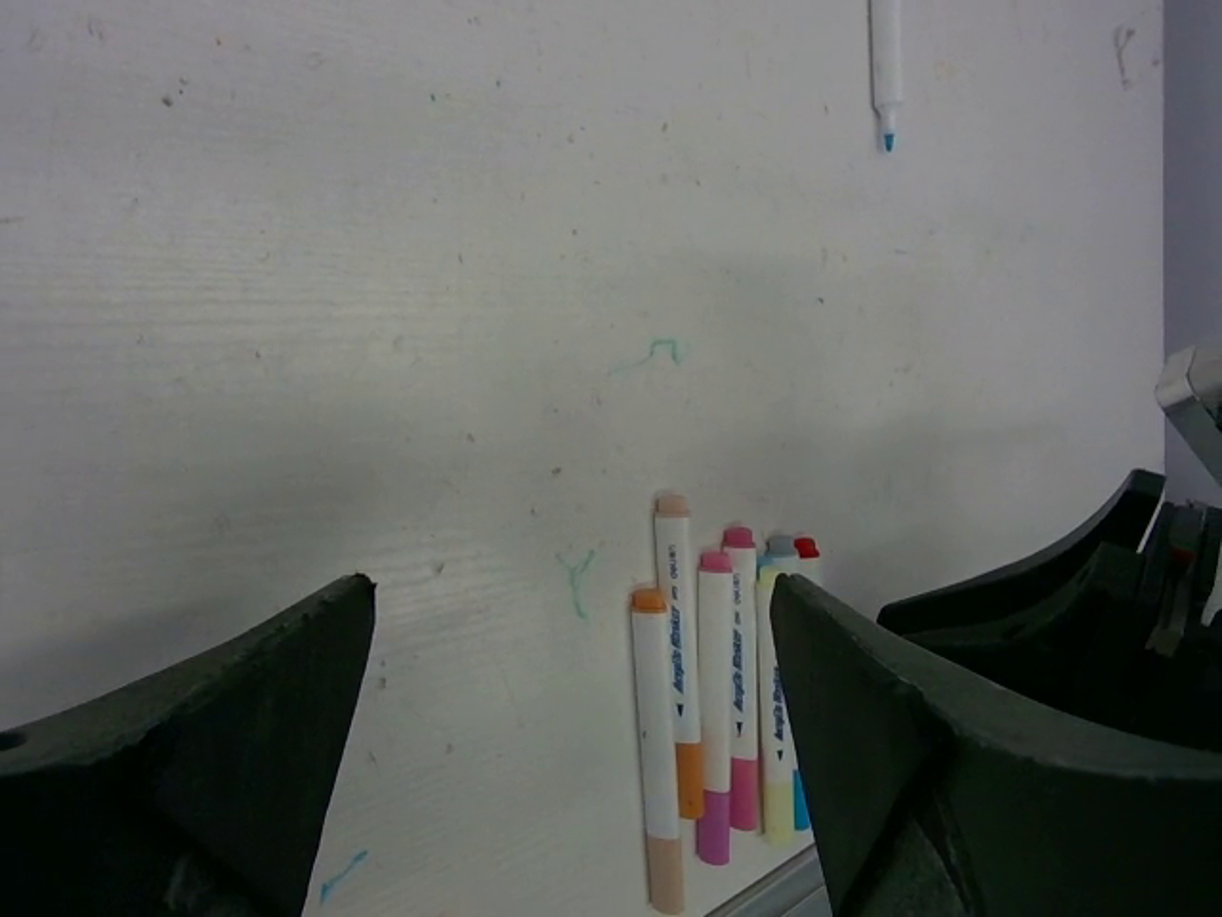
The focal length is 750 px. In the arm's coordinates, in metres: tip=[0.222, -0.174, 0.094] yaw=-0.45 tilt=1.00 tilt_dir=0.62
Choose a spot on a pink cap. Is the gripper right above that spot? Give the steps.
Pink cap: at (715, 826)
Going straight down, the gripper lands at: (412, 543)
Offset right in the image ≈ 0.119 m
Offset up in the image ≈ -0.118 m
Image right, in the arm's axes = (cos(yaw), sin(yaw)) = (cos(-0.45), sin(-0.45)) = (0.900, -0.435)
Image up, in the arm's axes = (-sin(yaw), cos(yaw)) = (0.435, 0.900)
Move = offset right * image right + offset up * image up = 0.119 * (0.900, -0.435) + (-0.118) * (0.435, 0.900) = (0.056, -0.158) m
Goal = tip + move = (0.222, -0.174) + (0.056, -0.158) = (0.278, -0.332) m
Length of the move = sqrt(0.056^2 + (-0.158)^2) = 0.168 m
Lined up (within 0.02 m)? 0.168 >= 0.02, so no
